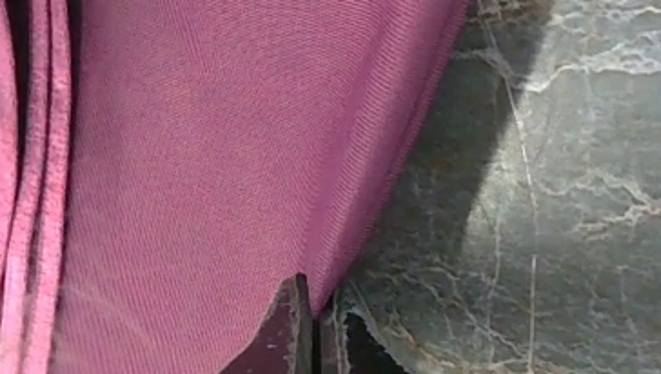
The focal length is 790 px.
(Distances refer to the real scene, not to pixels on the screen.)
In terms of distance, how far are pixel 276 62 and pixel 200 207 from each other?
36 millimetres

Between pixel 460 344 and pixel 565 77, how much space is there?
0.051m

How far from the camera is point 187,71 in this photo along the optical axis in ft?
0.518

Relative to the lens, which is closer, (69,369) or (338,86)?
(338,86)

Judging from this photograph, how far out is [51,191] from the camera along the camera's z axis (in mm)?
183

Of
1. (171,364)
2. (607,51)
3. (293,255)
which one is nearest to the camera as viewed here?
(607,51)

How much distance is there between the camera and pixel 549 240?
13.0cm

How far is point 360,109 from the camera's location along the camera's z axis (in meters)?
0.136

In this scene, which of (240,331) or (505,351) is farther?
(240,331)

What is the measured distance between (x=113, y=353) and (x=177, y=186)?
47 millimetres

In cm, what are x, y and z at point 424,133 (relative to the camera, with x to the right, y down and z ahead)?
(1.6, -0.9, 13.8)

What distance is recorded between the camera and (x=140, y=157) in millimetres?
169

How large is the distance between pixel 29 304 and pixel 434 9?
0.413 ft

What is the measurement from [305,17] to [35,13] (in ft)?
0.230

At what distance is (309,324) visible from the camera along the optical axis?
0.118 meters

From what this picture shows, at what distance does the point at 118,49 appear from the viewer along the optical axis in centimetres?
16.6

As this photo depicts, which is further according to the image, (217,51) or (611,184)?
(217,51)

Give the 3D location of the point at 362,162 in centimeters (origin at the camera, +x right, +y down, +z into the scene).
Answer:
(0.5, -0.4, 13.6)

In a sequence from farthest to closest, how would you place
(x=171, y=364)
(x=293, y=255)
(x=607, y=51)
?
(x=171, y=364) → (x=293, y=255) → (x=607, y=51)

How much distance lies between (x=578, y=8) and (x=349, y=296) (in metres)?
0.067

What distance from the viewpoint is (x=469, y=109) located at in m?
0.134

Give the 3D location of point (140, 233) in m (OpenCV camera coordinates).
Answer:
(-0.042, 0.010, 0.172)

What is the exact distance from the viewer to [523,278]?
5.25 inches
